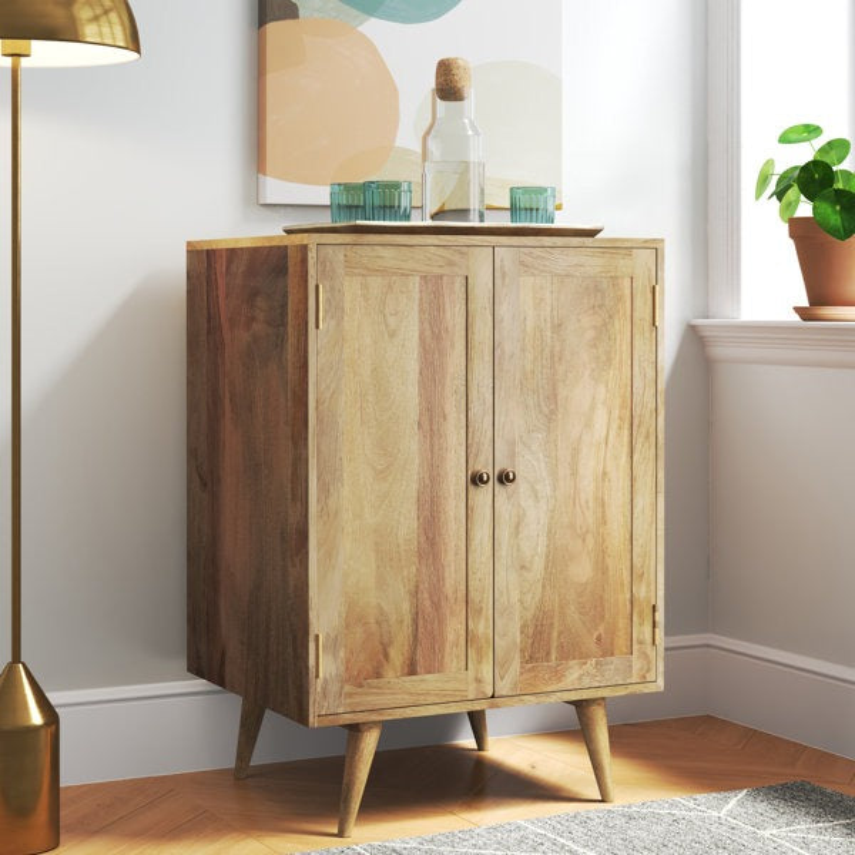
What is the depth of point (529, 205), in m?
3.06
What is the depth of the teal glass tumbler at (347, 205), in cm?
288.5
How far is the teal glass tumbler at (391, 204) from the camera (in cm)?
287.9
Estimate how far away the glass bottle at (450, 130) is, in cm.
300.4
